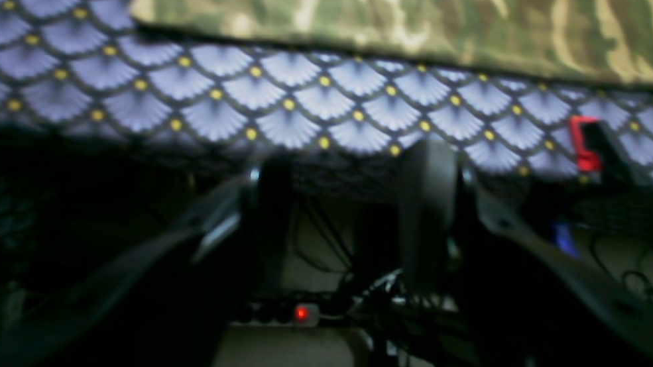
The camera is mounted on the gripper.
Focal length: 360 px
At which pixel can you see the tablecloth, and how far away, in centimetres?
(288,101), 20.4 centimetres
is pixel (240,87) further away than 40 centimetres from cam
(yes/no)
No.
